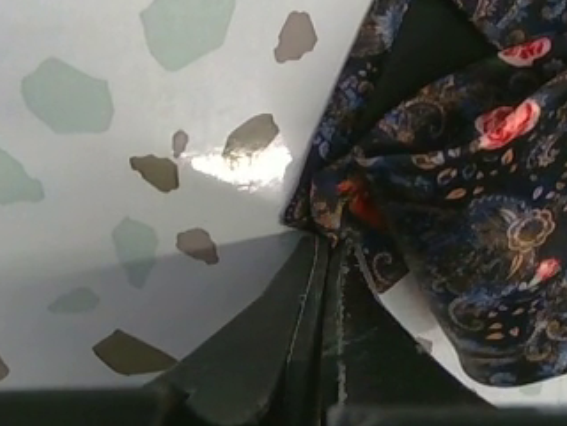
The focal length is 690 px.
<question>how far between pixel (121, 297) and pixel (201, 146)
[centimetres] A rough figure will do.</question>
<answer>3 centimeters</answer>
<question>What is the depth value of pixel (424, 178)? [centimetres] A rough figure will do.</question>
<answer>12 centimeters from the camera.</answer>
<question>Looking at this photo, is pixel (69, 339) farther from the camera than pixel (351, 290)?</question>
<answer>yes</answer>
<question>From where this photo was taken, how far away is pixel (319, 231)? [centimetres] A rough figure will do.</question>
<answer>Maybe 15 centimeters.</answer>
